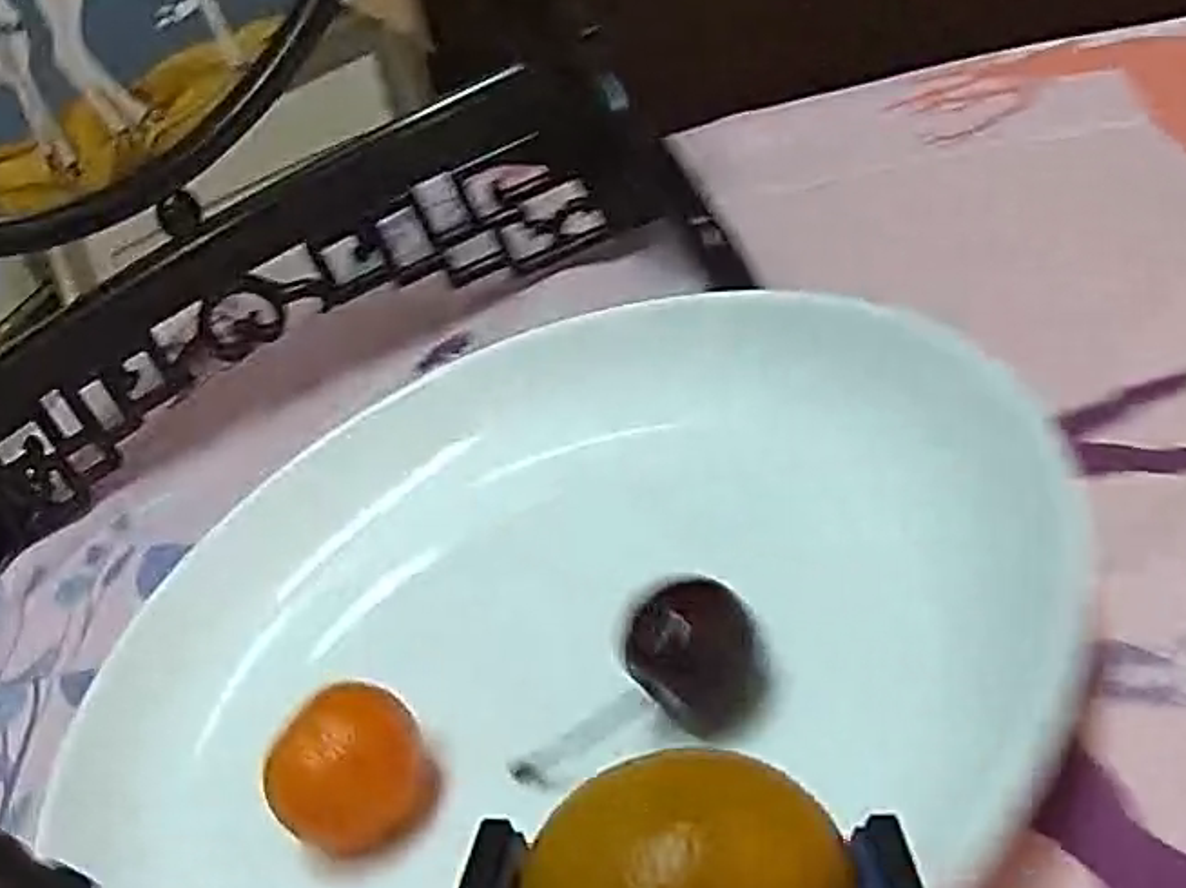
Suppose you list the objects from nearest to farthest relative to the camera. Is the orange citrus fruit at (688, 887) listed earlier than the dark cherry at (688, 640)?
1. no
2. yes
2.
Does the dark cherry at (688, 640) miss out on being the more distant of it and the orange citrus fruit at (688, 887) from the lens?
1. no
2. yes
1.
